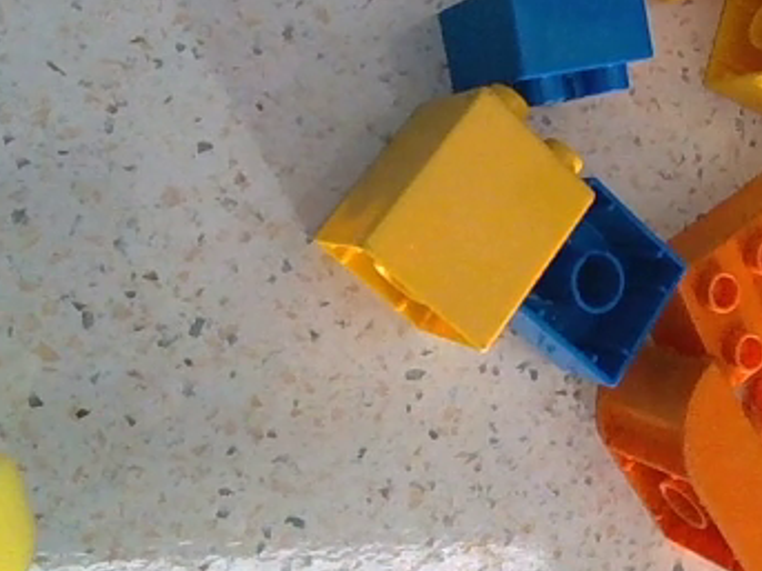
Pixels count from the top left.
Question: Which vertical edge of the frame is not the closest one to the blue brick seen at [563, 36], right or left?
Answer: left

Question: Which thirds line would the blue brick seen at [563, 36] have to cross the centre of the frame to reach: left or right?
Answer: left

